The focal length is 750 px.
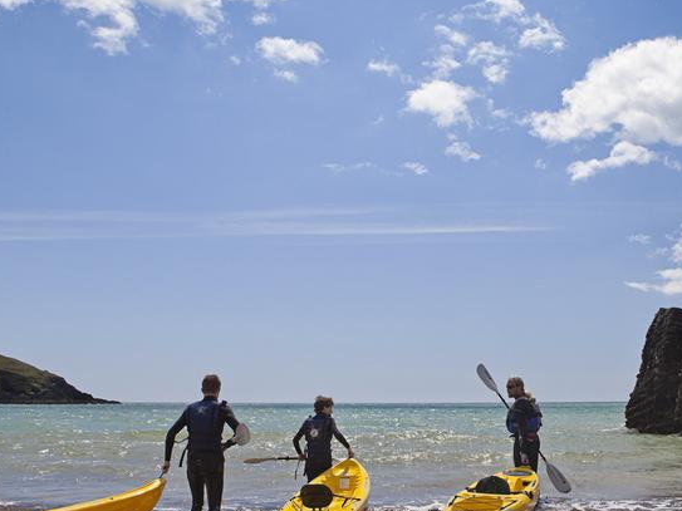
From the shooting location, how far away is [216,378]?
10.4 meters

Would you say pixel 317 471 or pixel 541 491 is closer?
pixel 317 471

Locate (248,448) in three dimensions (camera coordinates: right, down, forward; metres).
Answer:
(-3.38, 7.34, 29.31)

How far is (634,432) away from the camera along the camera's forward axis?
40.1m

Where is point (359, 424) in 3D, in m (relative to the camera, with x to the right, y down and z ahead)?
(1.75, 13.96, 62.12)

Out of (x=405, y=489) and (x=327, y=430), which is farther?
(x=405, y=489)

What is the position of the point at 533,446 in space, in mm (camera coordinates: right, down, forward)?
(3625, 3601, 13723)

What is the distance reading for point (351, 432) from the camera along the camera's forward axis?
4720cm

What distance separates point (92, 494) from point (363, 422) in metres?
54.0

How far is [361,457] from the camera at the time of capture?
25177 mm

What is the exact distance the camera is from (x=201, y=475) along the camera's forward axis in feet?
35.2

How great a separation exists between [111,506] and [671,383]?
3603 cm

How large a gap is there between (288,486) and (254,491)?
0.90m

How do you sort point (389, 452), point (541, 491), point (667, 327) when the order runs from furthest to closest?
1. point (667, 327)
2. point (389, 452)
3. point (541, 491)

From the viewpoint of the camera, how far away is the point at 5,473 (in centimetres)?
2073

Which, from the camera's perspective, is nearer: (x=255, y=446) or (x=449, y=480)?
(x=449, y=480)

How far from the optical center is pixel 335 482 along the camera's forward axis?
12.8 metres

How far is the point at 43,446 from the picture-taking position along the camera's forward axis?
3117 centimetres

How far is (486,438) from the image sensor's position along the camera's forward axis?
128 feet

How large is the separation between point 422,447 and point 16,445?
1591cm

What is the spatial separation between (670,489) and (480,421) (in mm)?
59531

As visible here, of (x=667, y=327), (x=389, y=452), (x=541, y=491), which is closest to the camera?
(x=541, y=491)

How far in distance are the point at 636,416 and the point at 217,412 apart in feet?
122
